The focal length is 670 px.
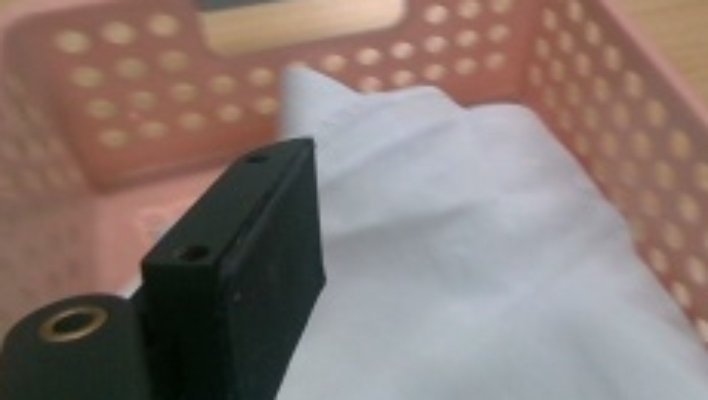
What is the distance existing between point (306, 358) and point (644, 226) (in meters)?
0.126

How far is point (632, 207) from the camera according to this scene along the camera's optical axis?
236mm

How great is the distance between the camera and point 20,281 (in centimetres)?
20.2

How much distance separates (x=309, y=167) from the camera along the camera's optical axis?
9.8 cm

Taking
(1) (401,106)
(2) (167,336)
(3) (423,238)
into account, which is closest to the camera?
(2) (167,336)

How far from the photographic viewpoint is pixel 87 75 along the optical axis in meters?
0.257

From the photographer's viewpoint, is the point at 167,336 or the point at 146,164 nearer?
the point at 167,336

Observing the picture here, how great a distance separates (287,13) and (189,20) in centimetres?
11.6

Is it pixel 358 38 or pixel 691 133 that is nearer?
pixel 691 133

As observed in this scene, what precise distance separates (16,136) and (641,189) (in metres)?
0.206

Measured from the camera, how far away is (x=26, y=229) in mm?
213

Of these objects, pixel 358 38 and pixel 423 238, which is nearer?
pixel 423 238

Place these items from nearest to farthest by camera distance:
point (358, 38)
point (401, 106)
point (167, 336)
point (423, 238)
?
point (167, 336), point (423, 238), point (401, 106), point (358, 38)

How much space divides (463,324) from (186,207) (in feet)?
0.414

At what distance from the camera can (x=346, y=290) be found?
0.224 meters

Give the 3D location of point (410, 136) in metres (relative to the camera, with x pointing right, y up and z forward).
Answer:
(0.021, 0.023, 0.240)

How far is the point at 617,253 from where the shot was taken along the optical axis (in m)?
0.223

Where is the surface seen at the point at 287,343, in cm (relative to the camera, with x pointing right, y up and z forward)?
(-0.8, -1.8, 9.0)

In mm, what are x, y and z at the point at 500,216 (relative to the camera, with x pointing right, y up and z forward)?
(51, -6, 228)

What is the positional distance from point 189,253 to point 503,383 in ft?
0.497

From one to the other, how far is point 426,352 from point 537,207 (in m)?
0.065

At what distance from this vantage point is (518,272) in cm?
22.0

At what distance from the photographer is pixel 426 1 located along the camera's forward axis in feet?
0.877
